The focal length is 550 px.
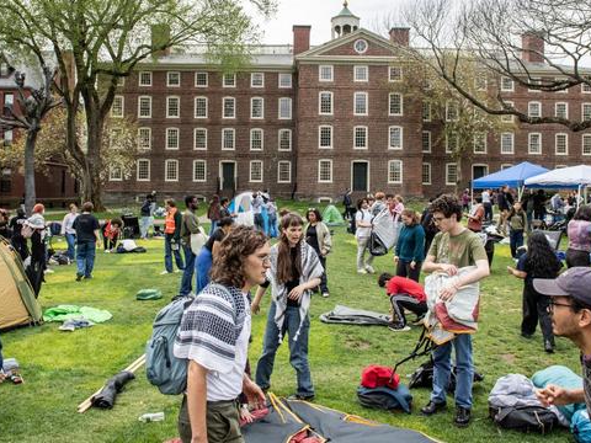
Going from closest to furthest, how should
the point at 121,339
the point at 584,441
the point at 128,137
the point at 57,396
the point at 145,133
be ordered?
the point at 584,441 < the point at 57,396 < the point at 121,339 < the point at 128,137 < the point at 145,133

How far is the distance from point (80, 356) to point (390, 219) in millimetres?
8465

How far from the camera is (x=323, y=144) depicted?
49285 millimetres

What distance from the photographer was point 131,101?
51477mm

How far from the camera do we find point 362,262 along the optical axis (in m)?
14.2

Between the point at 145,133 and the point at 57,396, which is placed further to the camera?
the point at 145,133

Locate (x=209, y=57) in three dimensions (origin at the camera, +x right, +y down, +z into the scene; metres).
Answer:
(-5.02, -9.63, 32.15)

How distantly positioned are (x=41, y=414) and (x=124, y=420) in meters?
0.90

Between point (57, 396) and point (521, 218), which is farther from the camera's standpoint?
point (521, 218)

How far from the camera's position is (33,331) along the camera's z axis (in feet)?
27.6

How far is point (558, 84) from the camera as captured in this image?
1631 cm

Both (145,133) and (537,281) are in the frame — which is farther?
(145,133)

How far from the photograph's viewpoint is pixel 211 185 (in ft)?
172

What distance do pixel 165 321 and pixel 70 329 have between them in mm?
6025

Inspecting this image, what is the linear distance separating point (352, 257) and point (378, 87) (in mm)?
35132

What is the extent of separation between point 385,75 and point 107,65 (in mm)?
25717

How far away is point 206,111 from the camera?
172 ft

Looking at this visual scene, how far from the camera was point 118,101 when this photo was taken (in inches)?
2022

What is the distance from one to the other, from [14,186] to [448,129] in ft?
128

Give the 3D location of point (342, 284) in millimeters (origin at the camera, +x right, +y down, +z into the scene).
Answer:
(1047, 1409, 12325)

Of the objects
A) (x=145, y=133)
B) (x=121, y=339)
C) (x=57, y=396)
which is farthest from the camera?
(x=145, y=133)

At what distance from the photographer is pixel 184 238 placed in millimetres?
11756

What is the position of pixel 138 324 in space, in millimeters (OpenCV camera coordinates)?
(-2566, 1679, 8909)
